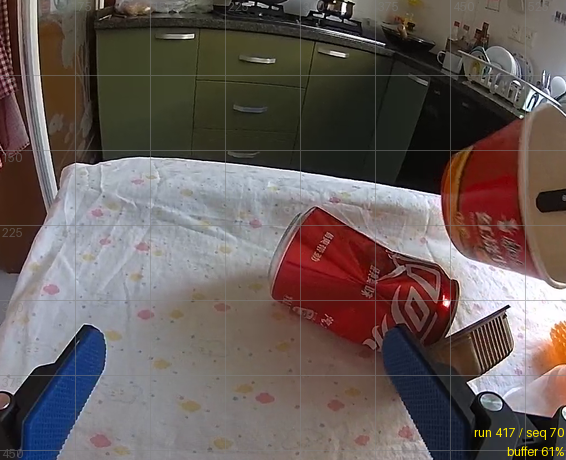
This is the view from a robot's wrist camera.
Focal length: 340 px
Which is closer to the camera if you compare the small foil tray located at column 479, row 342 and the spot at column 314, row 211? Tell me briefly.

That's the small foil tray located at column 479, row 342.

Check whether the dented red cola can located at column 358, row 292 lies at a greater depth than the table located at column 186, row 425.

Yes.

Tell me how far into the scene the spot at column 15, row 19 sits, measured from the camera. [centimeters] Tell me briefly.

46.1 centimetres from the camera.

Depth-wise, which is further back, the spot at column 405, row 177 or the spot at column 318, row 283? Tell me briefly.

the spot at column 405, row 177

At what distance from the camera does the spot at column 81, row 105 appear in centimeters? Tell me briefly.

Depth: 101.0 centimetres.

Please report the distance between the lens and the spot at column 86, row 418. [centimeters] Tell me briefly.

It's roughly 13.2 centimetres from the lens.

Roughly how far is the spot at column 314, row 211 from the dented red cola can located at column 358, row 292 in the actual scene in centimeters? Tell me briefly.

approx 5.5 centimetres

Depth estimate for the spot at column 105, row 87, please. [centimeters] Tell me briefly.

The camera is 111.6 centimetres from the spot at column 105, row 87.

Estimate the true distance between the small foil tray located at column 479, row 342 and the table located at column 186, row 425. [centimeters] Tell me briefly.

Around 15.7 centimetres.

